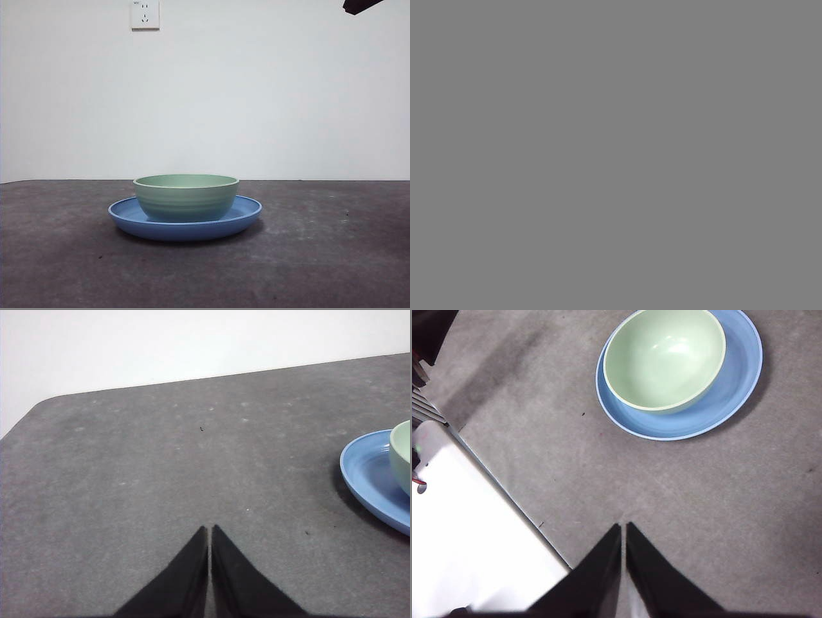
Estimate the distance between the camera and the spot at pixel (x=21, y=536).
About 30.1 centimeters
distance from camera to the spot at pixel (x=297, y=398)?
About 54.8 centimeters
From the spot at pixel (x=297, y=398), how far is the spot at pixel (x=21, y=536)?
About 47.8 centimeters
